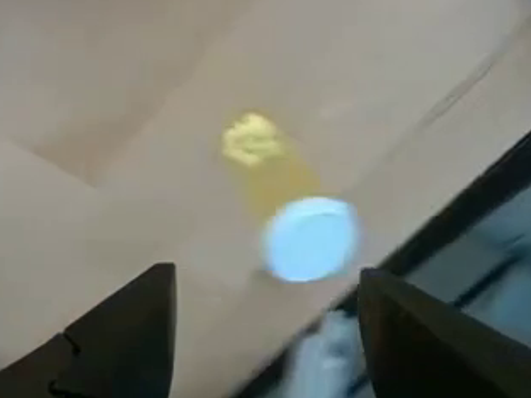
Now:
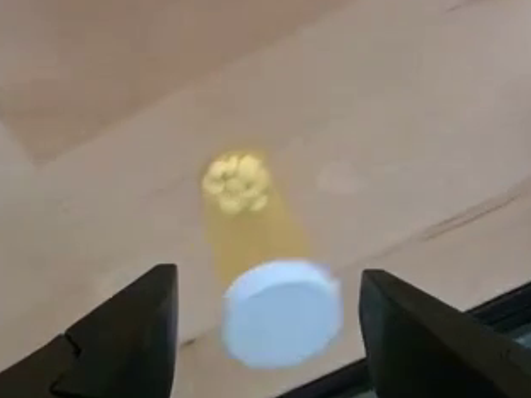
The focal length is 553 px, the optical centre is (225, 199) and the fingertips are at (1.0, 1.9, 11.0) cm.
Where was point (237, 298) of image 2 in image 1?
[271, 237]
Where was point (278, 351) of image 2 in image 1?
[316, 267]
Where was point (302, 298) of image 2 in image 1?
[322, 224]
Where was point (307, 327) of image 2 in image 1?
[332, 243]
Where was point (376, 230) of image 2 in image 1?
[378, 134]
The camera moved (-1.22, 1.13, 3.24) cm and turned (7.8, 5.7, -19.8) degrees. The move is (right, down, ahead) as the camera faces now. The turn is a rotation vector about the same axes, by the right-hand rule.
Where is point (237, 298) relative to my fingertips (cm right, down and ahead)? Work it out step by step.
In image 1: (271, 237)
Lens distortion: small
Without the rotation = (271, 237) rotated by (-7.8, -5.7, 19.8) degrees = (188, 316)
Shift in x = 188 − 237 = -49 px
Pixels from centre = 188 − 225 = -37 px
Depth = (focal length × move right − pixels from centre × move ahead) / shift = (553 × (-1.22) − (-37) × 3.24) / (-49) = (-674.66 − (-119.88)) / (-49) = -554.78 / (-49) = 11.3 cm
Right of the camera = (x − centre x) × depth / focal length = (237 − 225) × 11.3 / 553 = 0.2 cm
Down from the camera = (y − centre y) × depth / focal length = (298 − 199) × 11.3 / 553 = 2.0 cm
Offset = (right, down, depth) − fingertips = (0.2, 2.0, 11.3) − (1.0, 1.9, 11.0) = (-0.8, 0.1, 0.3) cm
Between the fingers? yes
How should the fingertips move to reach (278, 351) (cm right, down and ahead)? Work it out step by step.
In image 1: (316, 267)
Lens distortion: small
Without the rotation = (316, 267) rotated by (-7.8, -5.7, 19.8) degrees = (221, 361)
Shift in x = 221 − 278 = -57 px
Pixels from centre = 221 − 225 = -4 px
Depth = (focal length × move right − pixels from centre × move ahead) / shift = (553 × (-1.22) − (-4) × 3.24) / (-57) = (-674.66 − (-12.96)) / (-57) = -661.7 / (-57) = 11.6 cm
Right of the camera = (x − centre x) × depth / focal length = (278 − 225) × 11.6 / 553 = 1.1 cm
Down from the camera = (y − centre y) × depth / focal length = (351 − 199) × 11.6 / 553 = 3.2 cm
Offset = (right, down, depth) − fingertips = (1.1, 3.2, 11.6) − (1.0, 1.9, 11.0) = (0.1, 1.3, 0.6) cm
Between the fingers? maybe
